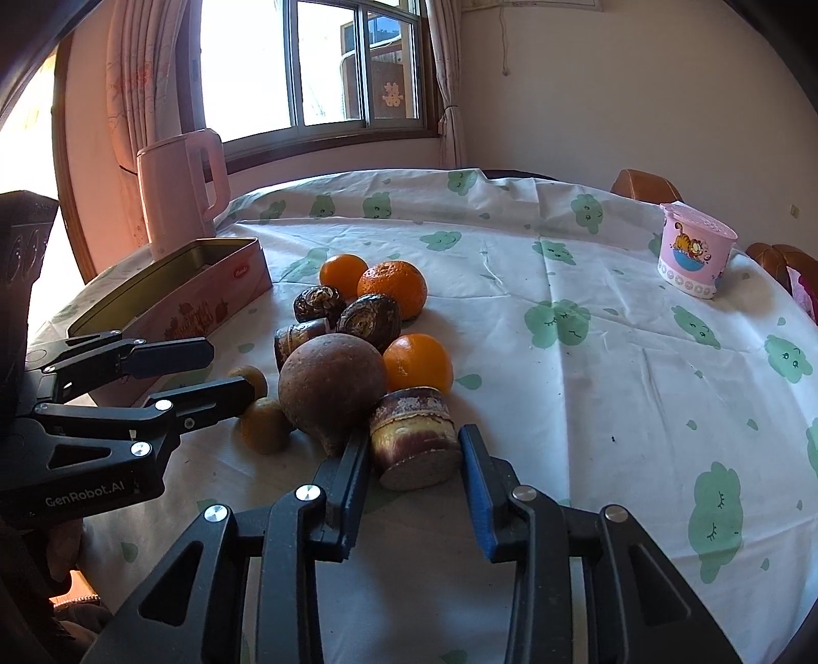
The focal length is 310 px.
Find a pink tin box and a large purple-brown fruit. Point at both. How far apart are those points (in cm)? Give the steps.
Pink tin box: pixel (185, 293), depth ≈ 18.8 cm
Large purple-brown fruit: pixel (333, 379), depth ≈ 11.1 cm
Gap in the image plane ≈ 15.1 cm
Depth gap = 18.8 - 11.1 = 7.7 cm
Straight-line distance = √(gap in the image plane² + depth gap²) = √(15.1² + 7.7²) = 16.9 cm
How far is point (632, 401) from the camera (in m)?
0.143
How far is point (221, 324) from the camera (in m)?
0.226
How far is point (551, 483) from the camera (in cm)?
11.2
